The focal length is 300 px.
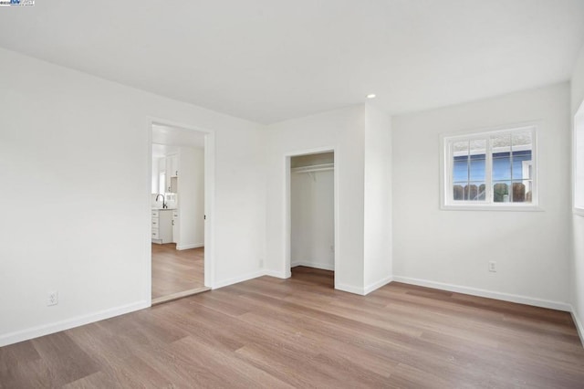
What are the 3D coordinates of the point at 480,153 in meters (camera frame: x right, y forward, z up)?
(2.53, 4.09, 0.55)

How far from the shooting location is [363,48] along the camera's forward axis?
8.59 ft

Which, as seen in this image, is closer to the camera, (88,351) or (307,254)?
(88,351)

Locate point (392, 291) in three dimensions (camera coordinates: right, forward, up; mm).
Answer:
(1377, 4156, -1327)

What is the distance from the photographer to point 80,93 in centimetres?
306

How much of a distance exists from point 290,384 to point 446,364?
1214 mm

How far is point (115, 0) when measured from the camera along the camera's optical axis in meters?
1.98

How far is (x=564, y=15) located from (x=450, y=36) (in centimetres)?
72

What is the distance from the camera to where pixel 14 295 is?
2.62m

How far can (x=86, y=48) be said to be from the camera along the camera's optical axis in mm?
2602

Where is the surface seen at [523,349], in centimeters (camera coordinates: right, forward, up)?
(195, 256, -130)

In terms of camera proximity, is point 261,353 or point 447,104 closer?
point 261,353

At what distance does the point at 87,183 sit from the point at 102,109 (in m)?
0.80

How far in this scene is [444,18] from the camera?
219 cm

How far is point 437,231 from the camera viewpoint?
14.0ft

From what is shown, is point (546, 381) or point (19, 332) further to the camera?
point (19, 332)

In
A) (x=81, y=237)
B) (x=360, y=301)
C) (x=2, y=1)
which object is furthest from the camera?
(x=360, y=301)

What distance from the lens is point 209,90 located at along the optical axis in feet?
11.8

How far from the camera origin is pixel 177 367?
7.49ft

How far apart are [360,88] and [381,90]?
29 centimetres

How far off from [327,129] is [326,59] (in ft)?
5.46

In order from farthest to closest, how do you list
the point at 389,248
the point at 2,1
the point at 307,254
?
1. the point at 307,254
2. the point at 389,248
3. the point at 2,1

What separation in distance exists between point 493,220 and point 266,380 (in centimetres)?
337
